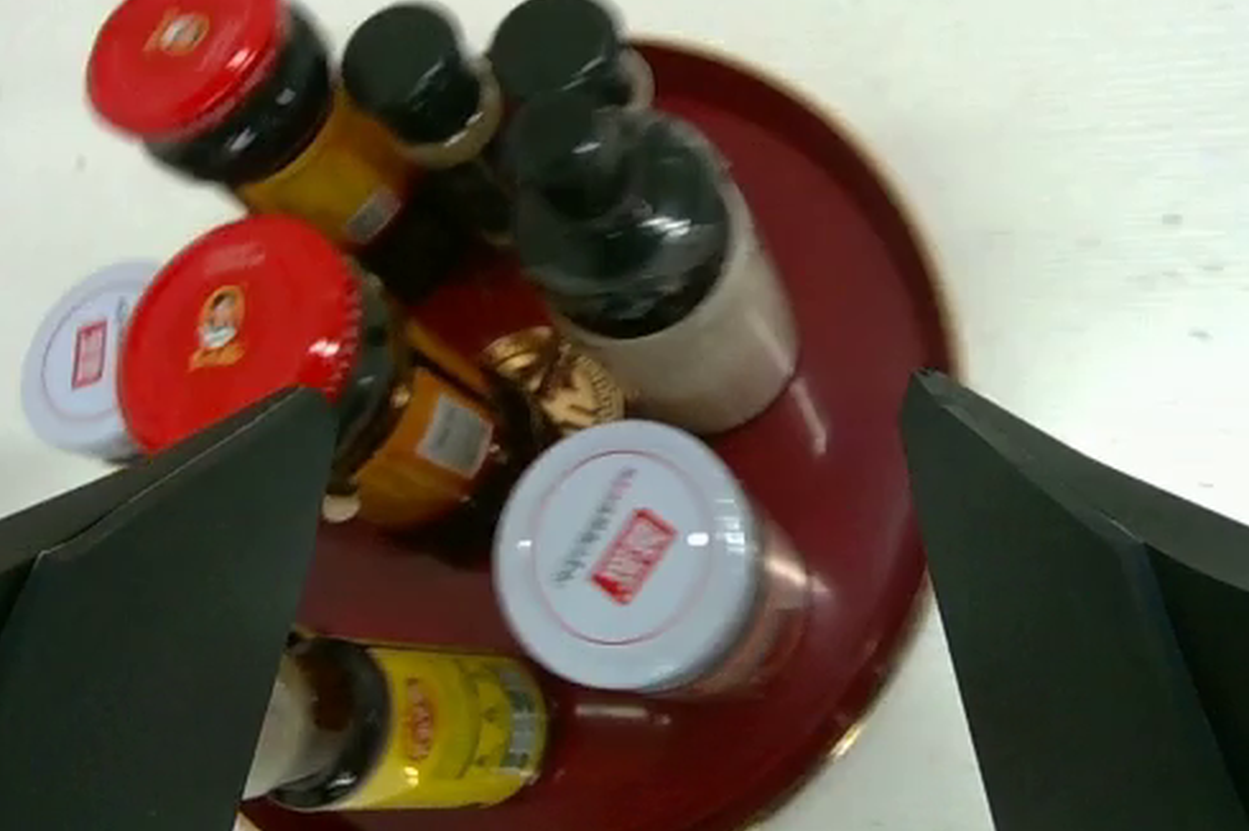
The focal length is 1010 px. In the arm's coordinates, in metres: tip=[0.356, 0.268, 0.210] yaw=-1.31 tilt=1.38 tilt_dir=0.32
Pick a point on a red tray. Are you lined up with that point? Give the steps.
Red tray: pixel (651, 786)
Going straight down, the gripper lands at: (757, 550)
Error right in the picture ≈ -0.055 m
Error up in the picture ≈ -0.046 m
Picture right, in the arm's axes = (cos(yaw), sin(yaw)) = (cos(-1.31), sin(-1.31)) = (0.258, -0.966)
Picture up, in the arm's axes = (-sin(yaw), cos(yaw)) = (0.966, 0.258)
Move = error right × picture right + error up × picture up = -0.055 × (0.258, -0.966) + (-0.046) × (0.966, 0.258) = (-0.059, 0.041) m
New position = tip + move = (0.356, 0.268) + (-0.059, 0.041) = (0.297, 0.309) m
Distance to move = √((-0.059)² + 0.041²) = 0.072 m
Lined up (within 0.02 m)? 0.072 ≥ 0.02, so no
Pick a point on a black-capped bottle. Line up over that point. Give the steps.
Black-capped bottle: pixel (638, 245)
Going straight down, the gripper lands at: (757, 550)
Error right in the picture ≈ -0.019 m
Error up in the picture ≈ 0.067 m
Picture right, in the arm's axes = (cos(yaw), sin(yaw)) = (cos(-1.31), sin(-1.31)) = (0.258, -0.966)
Picture up, in the arm's axes = (-sin(yaw), cos(yaw)) = (0.966, 0.258)
Move = error right × picture right + error up × picture up = -0.019 × (0.258, -0.966) + 0.067 × (0.966, 0.258) = (0.060, 0.036) m
New position = tip + move = (0.356, 0.268) + (0.060, 0.036) = (0.416, 0.304) m
Distance to move = √(0.060² + 0.036²) = 0.070 m
Lined up before the move (within 0.02 m)? 0.070 ≥ 0.02, so no
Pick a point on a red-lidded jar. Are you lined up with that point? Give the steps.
Red-lidded jar: pixel (261, 309)
Going straight down, the gripper lands at: (757, 550)
Error right in the picture ≈ -0.106 m
Error up in the picture ≈ 0.053 m
Picture right, in the arm's axes = (cos(yaw), sin(yaw)) = (cos(-1.31), sin(-1.31)) = (0.258, -0.966)
Picture up, in the arm's axes = (-sin(yaw), cos(yaw)) = (0.966, 0.258)
Move = error right × picture right + error up × picture up = -0.106 × (0.258, -0.966) + 0.053 × (0.966, 0.258) = (0.024, 0.116) m
New position = tip + move = (0.356, 0.268) + (0.024, 0.116) = (0.380, 0.384) m
Distance to move = √(0.024² + 0.116²) = 0.118 m
Lined up (within 0.02 m)? 0.118 ≥ 0.02, so no
